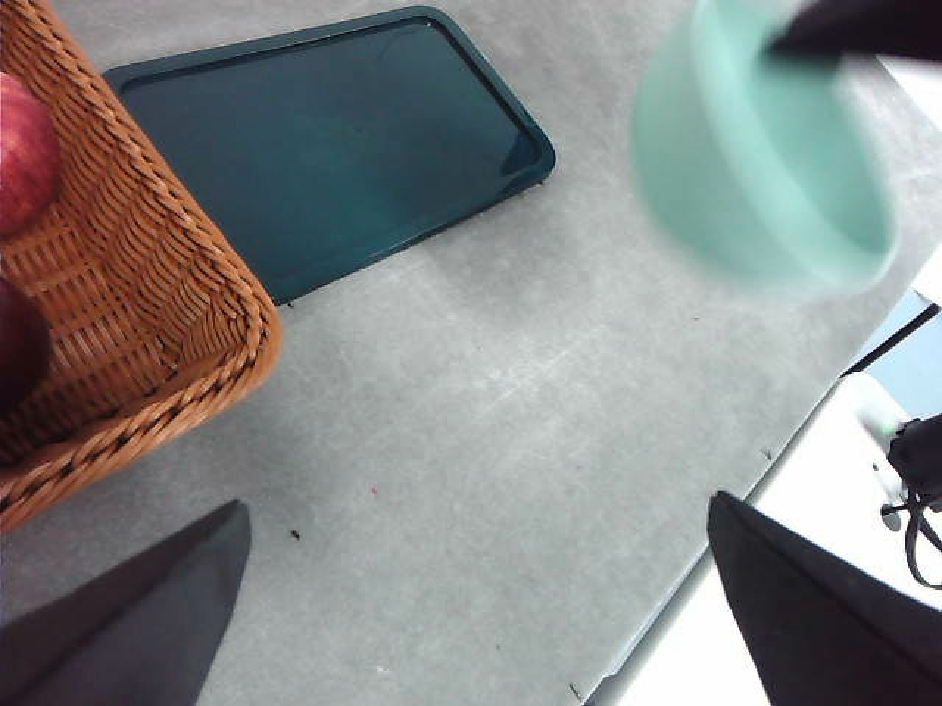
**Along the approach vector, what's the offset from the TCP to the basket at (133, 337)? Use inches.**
7.5

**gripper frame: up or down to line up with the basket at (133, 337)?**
down

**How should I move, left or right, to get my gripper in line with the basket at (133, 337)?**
left

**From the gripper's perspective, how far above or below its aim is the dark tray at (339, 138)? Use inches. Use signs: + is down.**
-2.0

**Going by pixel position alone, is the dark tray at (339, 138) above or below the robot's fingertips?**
above

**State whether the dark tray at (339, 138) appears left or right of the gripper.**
left

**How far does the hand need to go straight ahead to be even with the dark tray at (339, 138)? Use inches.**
13.3

